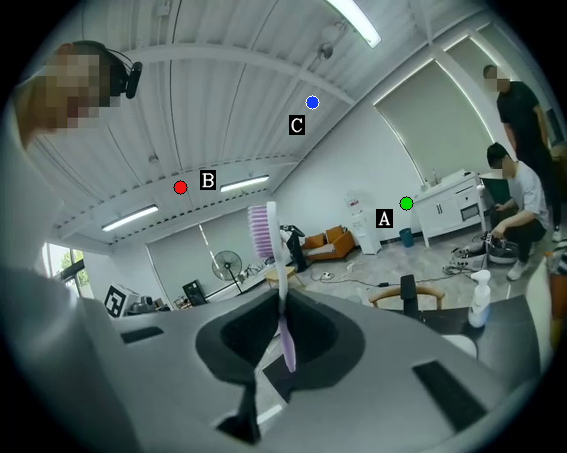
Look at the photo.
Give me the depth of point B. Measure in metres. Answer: about 2.2 meters
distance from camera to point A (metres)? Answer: about 1.8 meters
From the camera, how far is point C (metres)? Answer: about 1.7 meters
